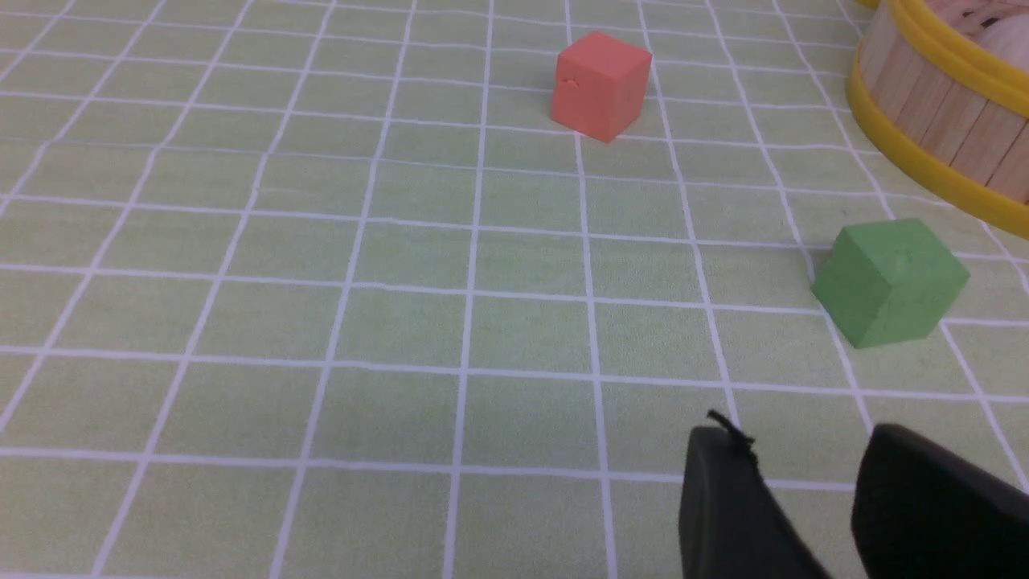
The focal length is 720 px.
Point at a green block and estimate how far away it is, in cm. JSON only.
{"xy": [891, 280], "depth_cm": 26.1}
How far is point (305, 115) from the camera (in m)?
0.36
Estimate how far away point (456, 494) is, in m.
0.22
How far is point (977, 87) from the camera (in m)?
0.33
